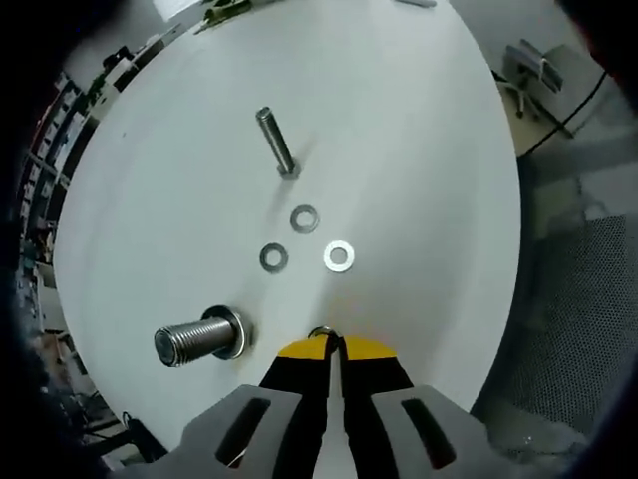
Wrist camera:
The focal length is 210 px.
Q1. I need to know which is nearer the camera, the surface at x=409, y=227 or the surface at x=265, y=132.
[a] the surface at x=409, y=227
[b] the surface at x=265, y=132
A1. [b] the surface at x=265, y=132

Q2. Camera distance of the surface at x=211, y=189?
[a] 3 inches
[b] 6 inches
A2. [b] 6 inches

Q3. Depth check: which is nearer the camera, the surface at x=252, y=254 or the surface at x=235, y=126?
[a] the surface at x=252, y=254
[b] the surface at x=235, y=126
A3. [a] the surface at x=252, y=254

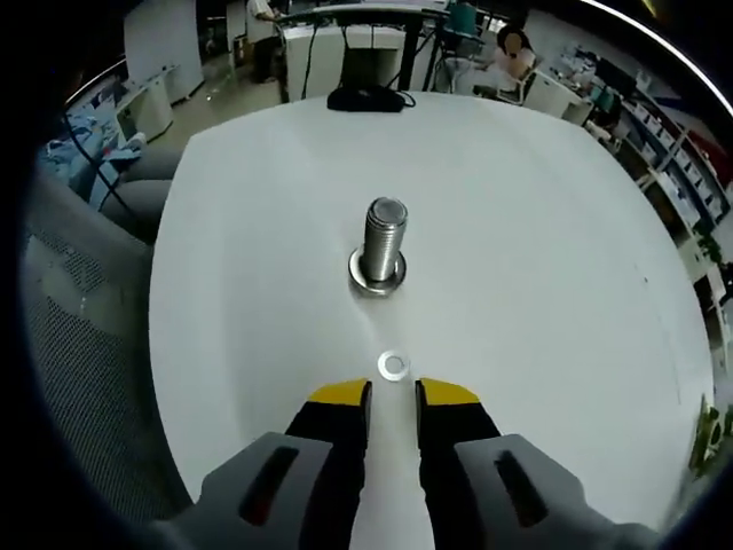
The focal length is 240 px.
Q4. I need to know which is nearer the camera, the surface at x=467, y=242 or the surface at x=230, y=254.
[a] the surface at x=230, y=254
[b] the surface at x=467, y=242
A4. [a] the surface at x=230, y=254

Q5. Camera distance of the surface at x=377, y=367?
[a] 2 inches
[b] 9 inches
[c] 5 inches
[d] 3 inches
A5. [c] 5 inches

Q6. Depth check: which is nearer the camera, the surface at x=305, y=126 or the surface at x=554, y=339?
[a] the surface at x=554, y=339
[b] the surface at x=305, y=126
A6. [a] the surface at x=554, y=339

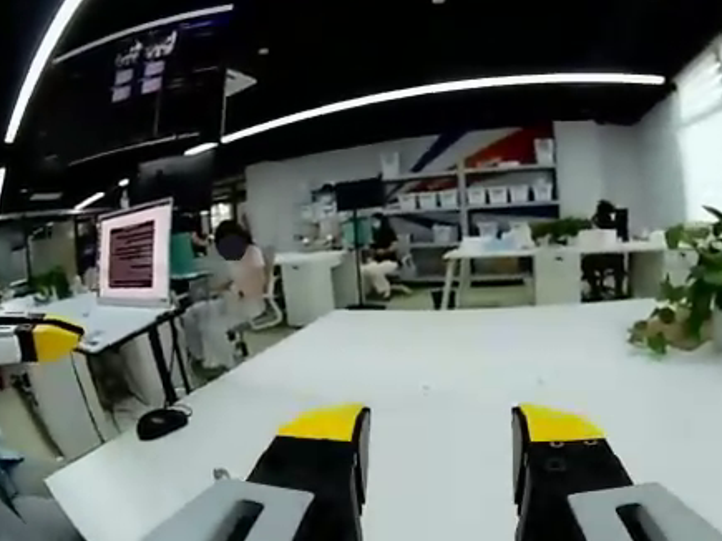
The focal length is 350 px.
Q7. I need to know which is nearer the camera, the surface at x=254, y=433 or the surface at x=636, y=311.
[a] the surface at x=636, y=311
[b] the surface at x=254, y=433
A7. [b] the surface at x=254, y=433

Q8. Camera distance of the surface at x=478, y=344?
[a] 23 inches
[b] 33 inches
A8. [b] 33 inches

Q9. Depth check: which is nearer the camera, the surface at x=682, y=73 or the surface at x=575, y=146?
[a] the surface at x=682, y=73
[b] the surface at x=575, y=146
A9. [a] the surface at x=682, y=73

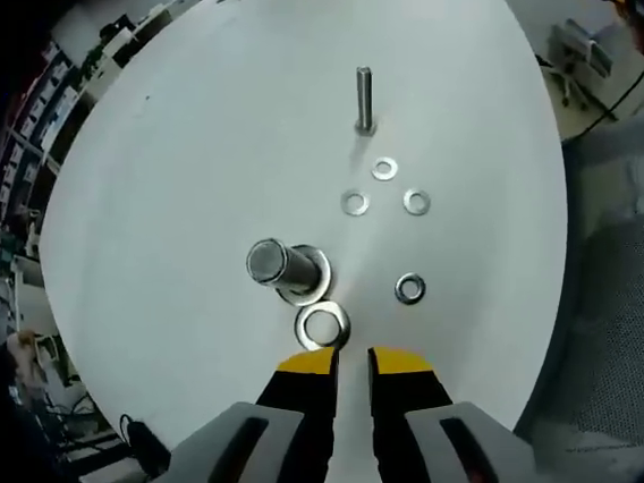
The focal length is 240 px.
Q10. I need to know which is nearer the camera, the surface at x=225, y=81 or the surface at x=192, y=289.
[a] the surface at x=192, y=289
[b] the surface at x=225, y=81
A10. [a] the surface at x=192, y=289

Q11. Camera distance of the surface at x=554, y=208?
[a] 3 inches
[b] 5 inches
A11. [b] 5 inches

